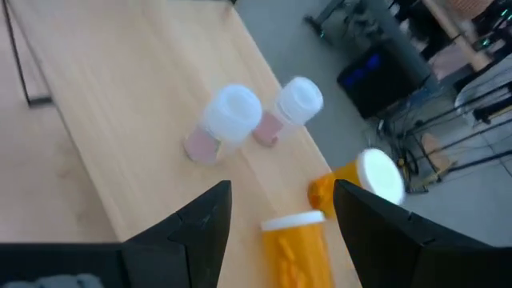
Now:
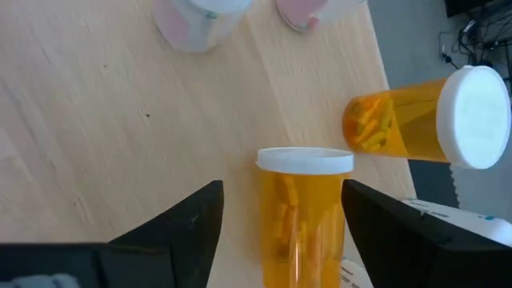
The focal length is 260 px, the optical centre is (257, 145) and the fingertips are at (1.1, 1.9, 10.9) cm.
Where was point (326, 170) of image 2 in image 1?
[307, 218]
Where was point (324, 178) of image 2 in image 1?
[308, 226]
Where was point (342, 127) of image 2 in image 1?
[308, 201]
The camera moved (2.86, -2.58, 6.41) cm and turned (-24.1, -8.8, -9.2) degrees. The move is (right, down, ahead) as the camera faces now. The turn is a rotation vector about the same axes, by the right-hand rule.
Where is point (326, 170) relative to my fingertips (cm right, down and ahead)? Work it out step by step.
In image 1: (307, 218)
Lens distortion: small
With the camera's turn undone = (307, 218) rotated by (24.1, 8.8, 9.2) degrees = (344, 118)
Disparity in y = 118 - 170 = -52 px
Pixels from centre = 118 - 145 = -27 px
Depth = (focal length * move down - pixels from centre * move ahead) / disparity = (260 * (-2.58) - (-27) * 6.41) / (-52) = (-670.8 - (-173.07)) / (-52) = -497.73 / (-52) = 9.6 cm
Right of the camera = (x - centre x) * depth / focal length = (326 - 257) * 9.6 / 260 = 2.5 cm
Down from the camera = (y - centre y) * depth / focal length = (170 - 145) * 9.6 / 260 = 0.9 cm
Offset = (right, down, depth) - fingertips = (2.5, 0.9, 9.6) - (1.1, 1.9, 10.9) = (1.4, -1.0, -1.3) cm
Between the fingers? maybe
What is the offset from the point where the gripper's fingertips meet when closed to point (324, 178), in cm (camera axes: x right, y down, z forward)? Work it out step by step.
In image 1: (308, 226)
Lens distortion: small
With the camera's turn undone = (308, 226) rotated by (24.1, 8.8, 9.2) degrees = (343, 125)
Disparity in y = 125 - 178 = -53 px
Pixels from centre = 125 - 145 = -20 px
Depth = (focal length * move down - pixels from centre * move ahead) / disparity = (260 * (-2.58) - (-20) * 6.41) / (-53) = (-670.8 - (-128.2)) / (-53) = -542.6 / (-53) = 10.2 cm
Right of the camera = (x - centre x) * depth / focal length = (324 - 257) * 10.2 / 260 = 2.6 cm
Down from the camera = (y - centre y) * depth / focal length = (178 - 145) * 10.2 / 260 = 1.3 cm
Offset = (right, down, depth) - fingertips = (2.6, 1.3, 10.2) - (1.1, 1.9, 10.9) = (1.5, -0.6, -0.7) cm
Between the fingers? yes
